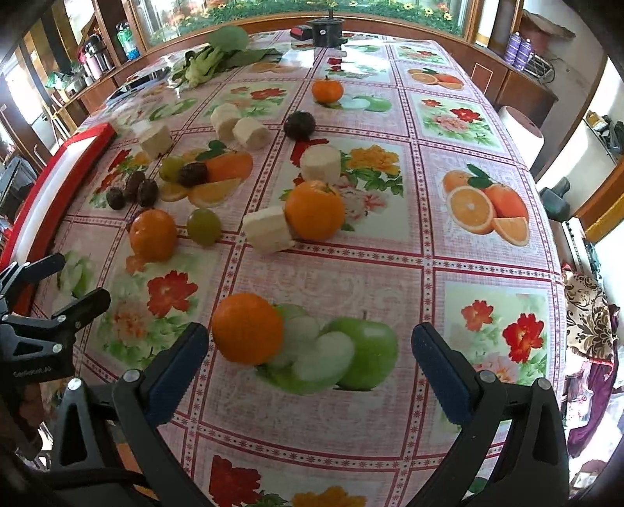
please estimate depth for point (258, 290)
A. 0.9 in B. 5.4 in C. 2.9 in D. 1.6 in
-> B. 5.4 in
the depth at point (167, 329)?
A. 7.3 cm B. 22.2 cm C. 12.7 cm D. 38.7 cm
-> C. 12.7 cm
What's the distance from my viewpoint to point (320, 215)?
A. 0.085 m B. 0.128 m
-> B. 0.128 m
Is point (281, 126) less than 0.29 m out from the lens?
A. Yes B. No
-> A. Yes
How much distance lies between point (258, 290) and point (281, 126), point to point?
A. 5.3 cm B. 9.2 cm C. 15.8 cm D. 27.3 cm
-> C. 15.8 cm
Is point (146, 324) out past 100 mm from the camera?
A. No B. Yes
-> B. Yes
